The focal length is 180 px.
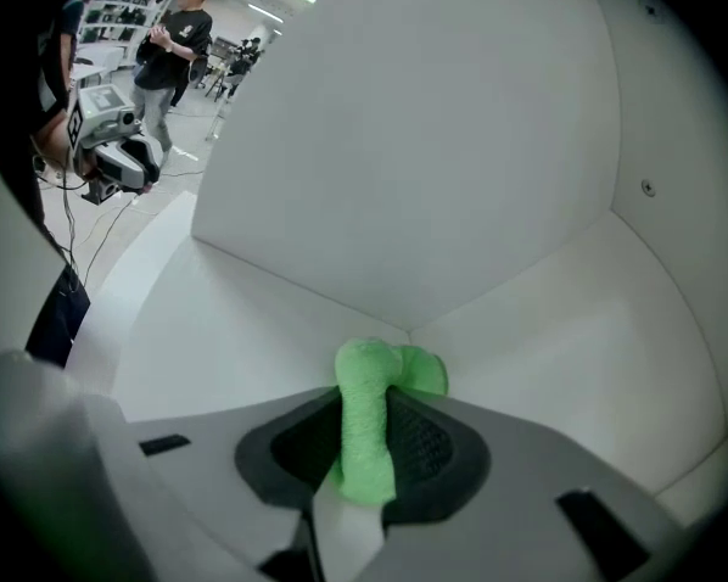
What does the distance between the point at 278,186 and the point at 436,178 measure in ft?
0.261

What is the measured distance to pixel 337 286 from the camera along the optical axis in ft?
0.474

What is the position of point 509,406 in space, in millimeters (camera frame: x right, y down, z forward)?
(133, 104, 124)

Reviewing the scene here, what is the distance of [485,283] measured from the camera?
16.3 centimetres

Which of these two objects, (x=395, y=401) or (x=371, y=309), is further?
(x=371, y=309)

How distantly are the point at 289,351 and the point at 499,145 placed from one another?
16.6 centimetres

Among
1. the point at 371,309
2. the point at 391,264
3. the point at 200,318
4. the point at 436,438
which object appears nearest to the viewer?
the point at 436,438

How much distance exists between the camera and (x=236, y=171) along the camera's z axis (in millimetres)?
69

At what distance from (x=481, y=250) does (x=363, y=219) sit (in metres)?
0.097

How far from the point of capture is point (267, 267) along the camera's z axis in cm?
11.9

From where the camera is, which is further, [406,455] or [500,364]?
[500,364]

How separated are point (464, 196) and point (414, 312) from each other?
125mm

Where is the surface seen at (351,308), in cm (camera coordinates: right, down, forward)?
(-1.2, 1.6, 16.8)

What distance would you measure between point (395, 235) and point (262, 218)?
0.257ft

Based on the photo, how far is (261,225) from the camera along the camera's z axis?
0.094 m

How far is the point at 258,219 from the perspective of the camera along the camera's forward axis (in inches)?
3.58

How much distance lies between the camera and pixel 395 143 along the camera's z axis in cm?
6.9

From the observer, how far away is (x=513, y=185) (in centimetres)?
8.5

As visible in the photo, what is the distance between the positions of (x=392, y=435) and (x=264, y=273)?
5.12 inches

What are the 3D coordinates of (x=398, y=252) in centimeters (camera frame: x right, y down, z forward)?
(2.4, -2.6, 12.4)

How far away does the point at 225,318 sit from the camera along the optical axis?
87mm

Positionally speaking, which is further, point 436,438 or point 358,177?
point 358,177

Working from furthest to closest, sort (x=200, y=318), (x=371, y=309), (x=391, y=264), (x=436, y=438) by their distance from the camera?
1. (x=371, y=309)
2. (x=391, y=264)
3. (x=200, y=318)
4. (x=436, y=438)
